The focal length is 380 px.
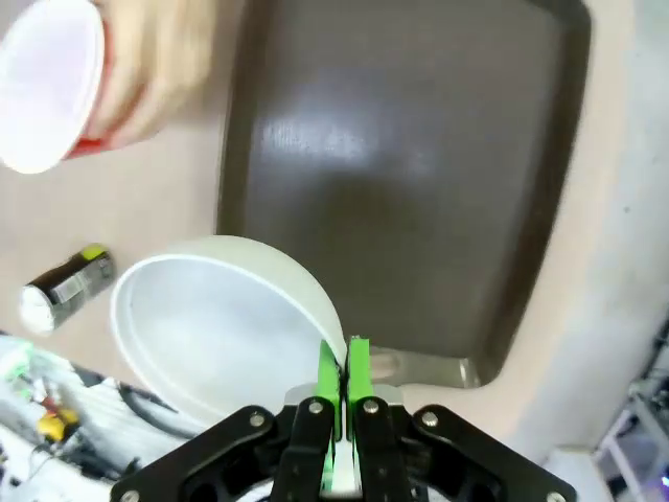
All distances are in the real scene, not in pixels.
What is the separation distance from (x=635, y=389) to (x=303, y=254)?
2.023 meters

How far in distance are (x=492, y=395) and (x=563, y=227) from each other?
0.670 feet

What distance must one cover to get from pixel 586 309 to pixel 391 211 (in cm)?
141.0

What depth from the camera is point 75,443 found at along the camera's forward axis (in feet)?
2.261

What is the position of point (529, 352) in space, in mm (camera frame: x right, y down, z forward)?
(211, 102, 367)

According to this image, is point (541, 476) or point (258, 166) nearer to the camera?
point (541, 476)

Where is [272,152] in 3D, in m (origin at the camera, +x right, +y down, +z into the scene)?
(-0.054, -0.091, 0.312)

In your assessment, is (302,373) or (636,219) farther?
(636,219)

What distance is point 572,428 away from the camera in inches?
61.27

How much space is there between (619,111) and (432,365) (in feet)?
1.037

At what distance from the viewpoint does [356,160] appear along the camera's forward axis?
0.308 metres

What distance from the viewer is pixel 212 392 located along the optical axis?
17.7 cm

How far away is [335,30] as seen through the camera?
0.270 metres

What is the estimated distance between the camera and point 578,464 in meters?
1.549

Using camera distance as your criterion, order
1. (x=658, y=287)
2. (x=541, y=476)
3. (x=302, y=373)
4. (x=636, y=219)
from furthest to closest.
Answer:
(x=658, y=287) > (x=636, y=219) > (x=302, y=373) > (x=541, y=476)

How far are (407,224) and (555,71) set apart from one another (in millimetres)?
192

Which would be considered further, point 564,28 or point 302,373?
point 564,28

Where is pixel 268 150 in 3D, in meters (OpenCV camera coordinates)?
(-0.058, -0.093, 0.311)

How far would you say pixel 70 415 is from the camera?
2.241 feet

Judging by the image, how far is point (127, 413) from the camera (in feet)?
2.163

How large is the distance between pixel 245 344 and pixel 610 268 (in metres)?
1.551

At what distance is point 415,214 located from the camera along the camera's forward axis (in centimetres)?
31.9

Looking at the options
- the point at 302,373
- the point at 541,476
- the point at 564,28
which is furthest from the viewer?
the point at 564,28
